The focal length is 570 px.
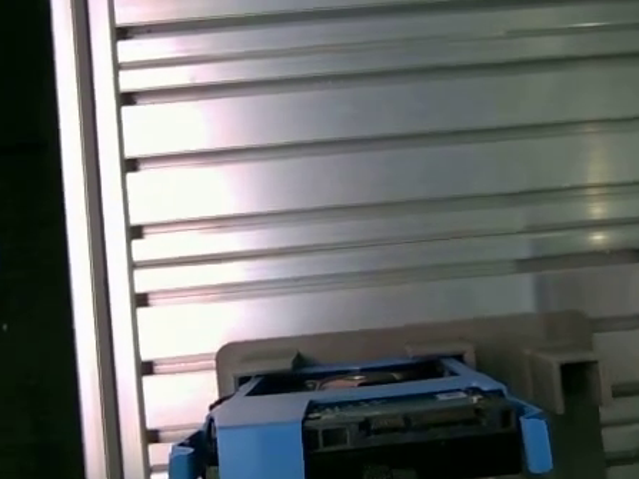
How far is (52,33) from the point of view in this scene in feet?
1.152

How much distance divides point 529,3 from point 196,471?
31.9 cm

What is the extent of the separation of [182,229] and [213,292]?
41 mm

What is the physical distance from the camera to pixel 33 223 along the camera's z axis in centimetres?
117.1

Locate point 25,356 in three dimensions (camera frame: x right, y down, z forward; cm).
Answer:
(-58.5, 23.4, 115.0)

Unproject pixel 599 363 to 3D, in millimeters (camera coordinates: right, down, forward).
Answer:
(144, 64, 277)

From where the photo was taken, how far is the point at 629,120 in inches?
13.08

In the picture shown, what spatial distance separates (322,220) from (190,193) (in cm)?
7.9

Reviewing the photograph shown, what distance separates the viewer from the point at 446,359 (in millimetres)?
282

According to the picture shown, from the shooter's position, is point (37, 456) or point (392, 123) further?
point (37, 456)

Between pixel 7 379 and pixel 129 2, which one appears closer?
pixel 129 2

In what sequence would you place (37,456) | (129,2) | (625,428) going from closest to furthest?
(625,428) → (129,2) → (37,456)

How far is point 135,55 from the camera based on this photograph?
0.348 m

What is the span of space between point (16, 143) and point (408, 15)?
3.530 feet

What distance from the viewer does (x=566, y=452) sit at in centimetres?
31.2

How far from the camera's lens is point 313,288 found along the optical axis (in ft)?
1.089

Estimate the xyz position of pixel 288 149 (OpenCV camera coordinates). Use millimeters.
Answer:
(-18, -53, 339)

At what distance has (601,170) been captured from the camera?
330 millimetres

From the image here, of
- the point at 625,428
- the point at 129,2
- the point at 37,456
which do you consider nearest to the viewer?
the point at 625,428

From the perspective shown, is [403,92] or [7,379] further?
[7,379]

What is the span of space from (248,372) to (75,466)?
102.0cm

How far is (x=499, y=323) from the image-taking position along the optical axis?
320 millimetres

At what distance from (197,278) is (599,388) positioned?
22.9cm
